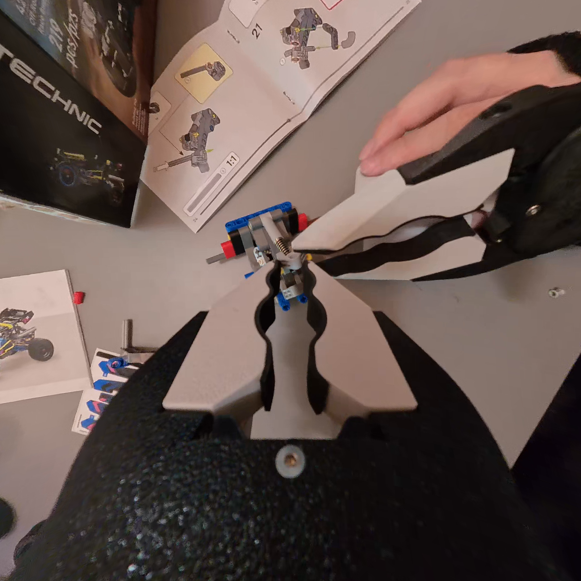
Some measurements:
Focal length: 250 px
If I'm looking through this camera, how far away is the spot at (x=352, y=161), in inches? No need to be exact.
Approximately 8 inches.
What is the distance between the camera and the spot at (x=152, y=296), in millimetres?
Approximately 217 millimetres.
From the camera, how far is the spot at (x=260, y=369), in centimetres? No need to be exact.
Approximately 7 centimetres.
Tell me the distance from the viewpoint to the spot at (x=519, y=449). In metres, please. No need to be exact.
Approximately 0.24 metres.
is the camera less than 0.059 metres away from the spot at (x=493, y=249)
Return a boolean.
False
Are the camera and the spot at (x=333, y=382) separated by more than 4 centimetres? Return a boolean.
True
